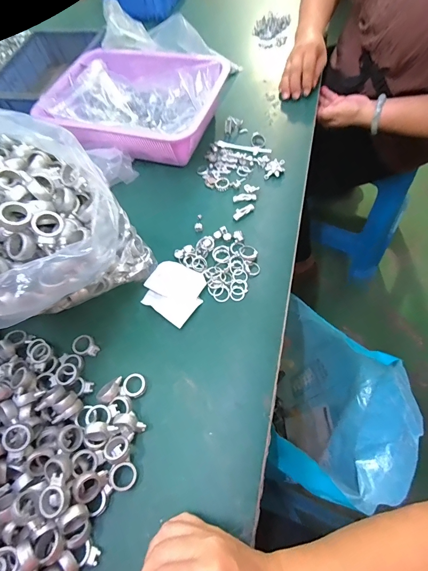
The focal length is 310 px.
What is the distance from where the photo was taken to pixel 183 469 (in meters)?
0.328

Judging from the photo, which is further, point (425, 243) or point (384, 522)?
point (425, 243)

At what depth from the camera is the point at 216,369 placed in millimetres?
375

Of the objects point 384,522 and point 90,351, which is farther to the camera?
point 90,351

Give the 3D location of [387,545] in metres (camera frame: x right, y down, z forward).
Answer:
(0.154, 0.230, 0.276)

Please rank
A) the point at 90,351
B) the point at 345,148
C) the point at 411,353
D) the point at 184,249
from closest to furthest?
the point at 90,351 → the point at 184,249 → the point at 345,148 → the point at 411,353

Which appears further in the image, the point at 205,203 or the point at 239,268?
the point at 205,203

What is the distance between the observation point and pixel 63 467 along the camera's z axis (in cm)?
30.3

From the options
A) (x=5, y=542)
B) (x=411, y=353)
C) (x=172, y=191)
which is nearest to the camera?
(x=5, y=542)

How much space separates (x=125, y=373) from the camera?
1.257 ft

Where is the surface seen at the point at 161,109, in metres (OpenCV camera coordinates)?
(-0.094, -0.316, 0.560)

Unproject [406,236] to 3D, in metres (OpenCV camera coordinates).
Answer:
(0.812, -0.208, 1.315)

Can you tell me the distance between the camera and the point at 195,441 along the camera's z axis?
13.25 inches

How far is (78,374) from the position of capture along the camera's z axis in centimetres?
37.5

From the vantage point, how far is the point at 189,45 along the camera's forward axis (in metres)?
0.536

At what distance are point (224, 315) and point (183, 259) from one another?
103 mm

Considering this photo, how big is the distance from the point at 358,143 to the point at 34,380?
84.6cm

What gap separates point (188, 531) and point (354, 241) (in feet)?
3.457

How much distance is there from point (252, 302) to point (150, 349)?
0.471ft

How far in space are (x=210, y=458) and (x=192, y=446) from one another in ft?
0.073

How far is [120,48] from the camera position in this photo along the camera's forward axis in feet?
1.950

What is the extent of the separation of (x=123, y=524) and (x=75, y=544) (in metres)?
0.045

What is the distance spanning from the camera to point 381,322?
3.537ft
